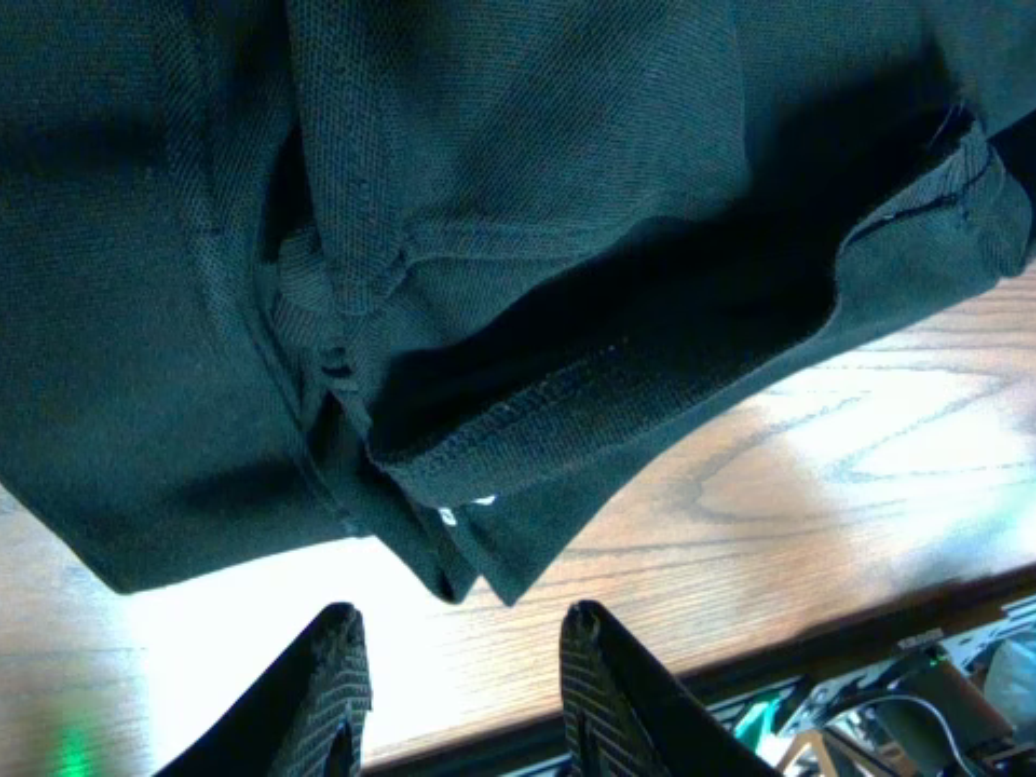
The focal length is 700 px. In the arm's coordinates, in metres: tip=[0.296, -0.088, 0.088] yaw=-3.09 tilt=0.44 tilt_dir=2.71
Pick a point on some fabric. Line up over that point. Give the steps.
Fabric: pixel (337, 266)
Spot straight below the gripper: (325, 343)
Gap right in the image ≈ 0.004 m
Gap up in the image ≈ 0.020 m
Image right, in the arm's axes = (cos(yaw), sin(yaw)) = (cos(-3.09), sin(-3.09)) = (-0.999, -0.052)
Image up, in the arm's axes = (-sin(yaw), cos(yaw)) = (0.052, -0.999)
Move = gap right × image right + gap up × image up = 0.004 × (-0.999, -0.052) + 0.020 × (0.052, -0.999) = (-0.003, -0.020) m
Target = tip + move = (0.296, -0.088) + (-0.003, -0.020) = (0.293, -0.108) m
Length of the move = √((-0.003)² + (-0.020)²) = 0.02022 m
Lined up before moving (within 0.02 m)? 0.02022 ≥ 0.02, so no
